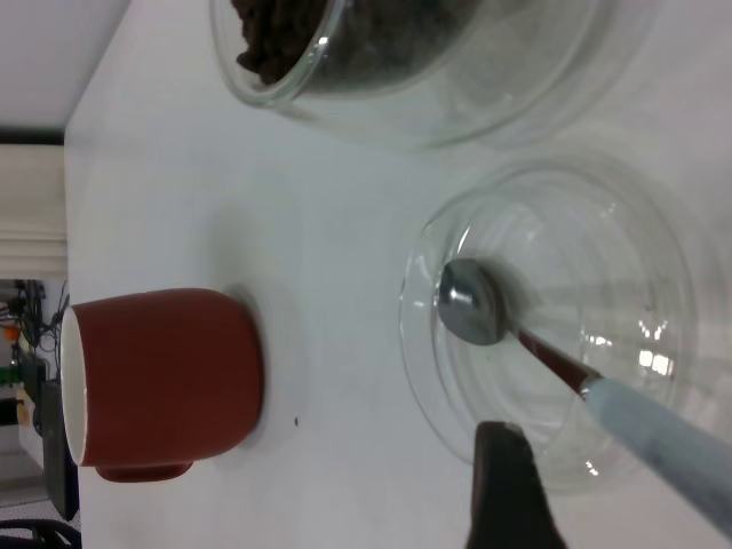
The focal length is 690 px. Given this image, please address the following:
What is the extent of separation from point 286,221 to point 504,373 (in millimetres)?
159

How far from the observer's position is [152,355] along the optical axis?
1.082ft

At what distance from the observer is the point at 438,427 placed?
0.236 m

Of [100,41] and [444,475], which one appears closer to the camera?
[444,475]

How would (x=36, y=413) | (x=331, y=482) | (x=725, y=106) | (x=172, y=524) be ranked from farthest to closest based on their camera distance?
(x=36, y=413) → (x=172, y=524) → (x=331, y=482) → (x=725, y=106)

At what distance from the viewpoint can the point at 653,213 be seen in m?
0.164

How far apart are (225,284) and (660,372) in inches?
11.14

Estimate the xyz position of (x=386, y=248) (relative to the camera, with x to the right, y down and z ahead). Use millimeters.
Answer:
(10, -12, 260)

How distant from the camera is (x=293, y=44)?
16.3cm

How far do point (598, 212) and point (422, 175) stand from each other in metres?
0.077

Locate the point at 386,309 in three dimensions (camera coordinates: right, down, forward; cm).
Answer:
(1.0, 1.1, 26.1)

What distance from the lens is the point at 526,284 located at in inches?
7.83

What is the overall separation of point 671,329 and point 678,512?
0.137 ft

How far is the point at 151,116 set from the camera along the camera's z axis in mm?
532

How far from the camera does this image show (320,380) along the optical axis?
0.307 metres

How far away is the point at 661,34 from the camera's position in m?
0.161

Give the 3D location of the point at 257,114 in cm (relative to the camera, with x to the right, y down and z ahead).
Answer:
(-5.3, -8.6, 36.0)

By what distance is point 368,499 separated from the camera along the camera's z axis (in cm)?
27.6

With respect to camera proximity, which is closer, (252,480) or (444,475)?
(444,475)

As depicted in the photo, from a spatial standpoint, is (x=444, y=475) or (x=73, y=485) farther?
(x=73, y=485)

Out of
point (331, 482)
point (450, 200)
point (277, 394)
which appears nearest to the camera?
point (450, 200)

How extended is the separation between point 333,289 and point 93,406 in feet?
0.401

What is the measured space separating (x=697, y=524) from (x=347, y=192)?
176 millimetres
